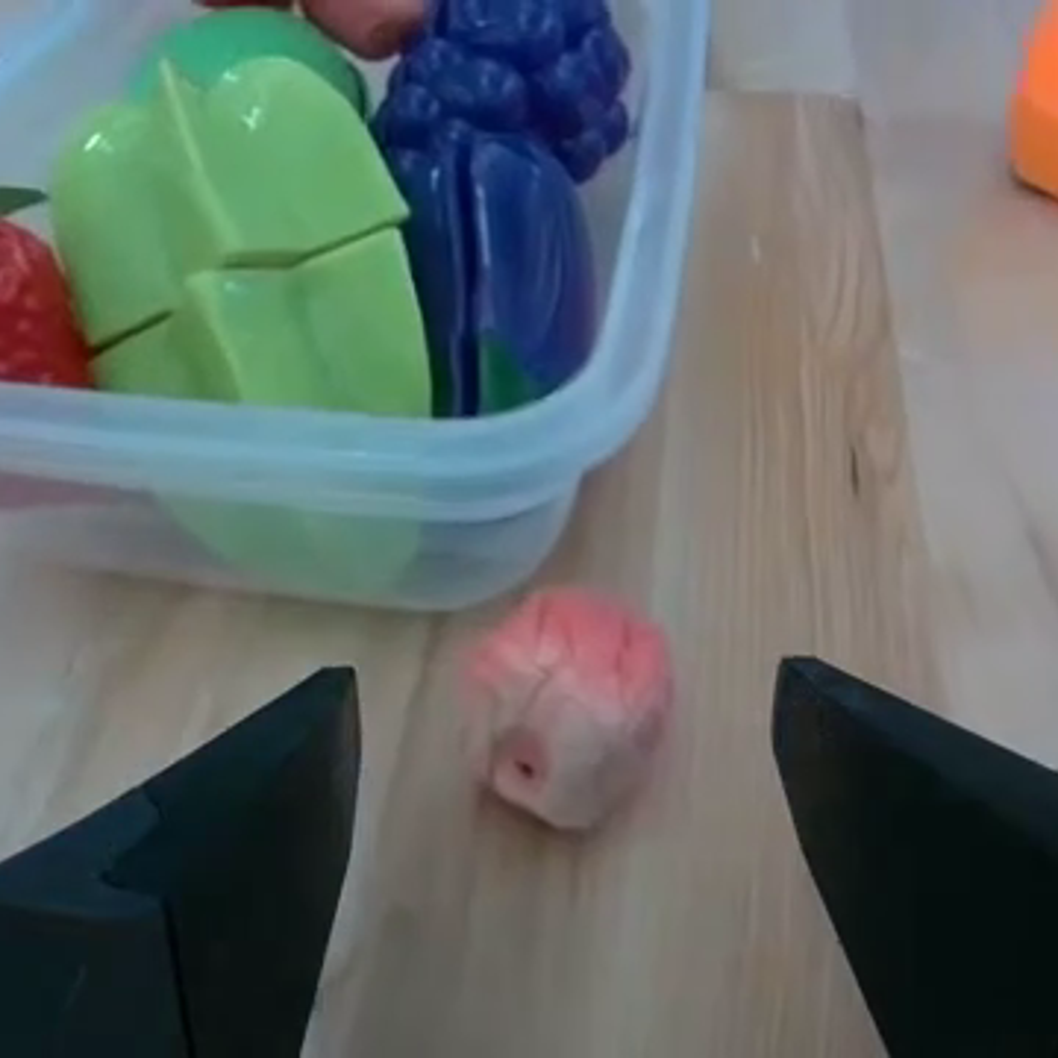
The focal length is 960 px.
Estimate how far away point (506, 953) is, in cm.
11.8
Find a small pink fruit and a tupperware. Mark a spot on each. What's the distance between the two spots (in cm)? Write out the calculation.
Small pink fruit: at (571, 671), depth: about 11.7 cm
Tupperware: at (292, 501), depth: about 10.8 cm
Gap in the image plane: about 3.9 cm
Depth gap = 11.7 - 10.8 = 0.9 cm
Total distance = sqrt(gap in the image plane^2 + depth gap^2) = sqrt(3.9^2 + 0.9^2) = 4.0 cm
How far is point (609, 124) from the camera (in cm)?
19.7
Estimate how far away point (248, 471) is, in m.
0.104
